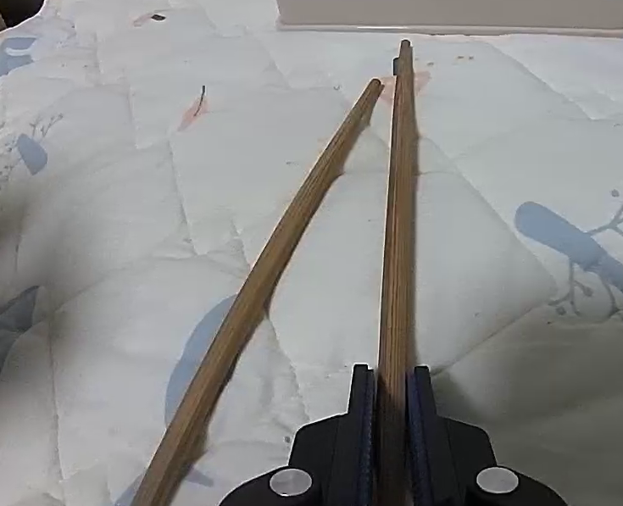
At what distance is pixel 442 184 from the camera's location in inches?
6.63

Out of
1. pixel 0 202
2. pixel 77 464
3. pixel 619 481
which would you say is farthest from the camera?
pixel 0 202

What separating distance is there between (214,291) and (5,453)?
8.9cm

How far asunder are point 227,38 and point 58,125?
0.105m

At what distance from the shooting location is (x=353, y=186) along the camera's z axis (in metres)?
0.176

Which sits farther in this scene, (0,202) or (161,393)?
(0,202)

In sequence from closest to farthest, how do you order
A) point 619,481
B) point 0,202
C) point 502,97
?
1. point 619,481
2. point 502,97
3. point 0,202

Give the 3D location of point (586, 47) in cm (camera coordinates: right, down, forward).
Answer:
(12.9, -10.0, 21.0)

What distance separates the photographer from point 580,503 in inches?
3.80

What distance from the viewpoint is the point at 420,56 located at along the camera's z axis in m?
0.222

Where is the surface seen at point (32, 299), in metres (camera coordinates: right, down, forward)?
(-0.106, 0.017, 0.177)

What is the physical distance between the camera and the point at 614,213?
0.477 feet

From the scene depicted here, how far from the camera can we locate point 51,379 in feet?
0.500

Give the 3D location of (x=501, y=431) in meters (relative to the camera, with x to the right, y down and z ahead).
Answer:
(0.044, 0.043, 0.113)

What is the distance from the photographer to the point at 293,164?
192mm

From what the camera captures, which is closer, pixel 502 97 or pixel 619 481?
pixel 619 481

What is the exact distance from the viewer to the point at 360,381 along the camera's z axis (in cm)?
11.8

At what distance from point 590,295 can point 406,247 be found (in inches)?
2.19

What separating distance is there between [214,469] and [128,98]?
200mm

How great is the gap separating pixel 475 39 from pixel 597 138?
86 millimetres

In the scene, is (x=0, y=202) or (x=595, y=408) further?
(x=0, y=202)

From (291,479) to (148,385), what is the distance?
0.248ft

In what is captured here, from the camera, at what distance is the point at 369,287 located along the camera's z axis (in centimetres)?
14.8
